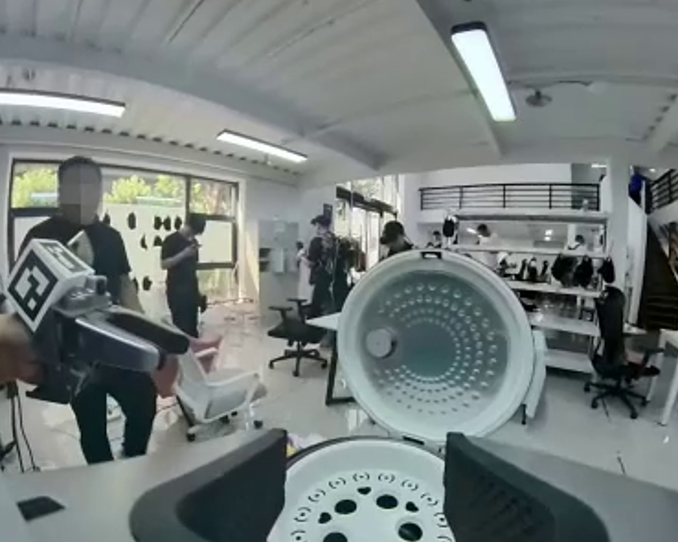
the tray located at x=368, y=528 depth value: 0.2 meters.
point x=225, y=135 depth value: 2.8 meters.
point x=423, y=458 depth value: 0.3 meters.
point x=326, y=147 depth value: 3.5 meters.
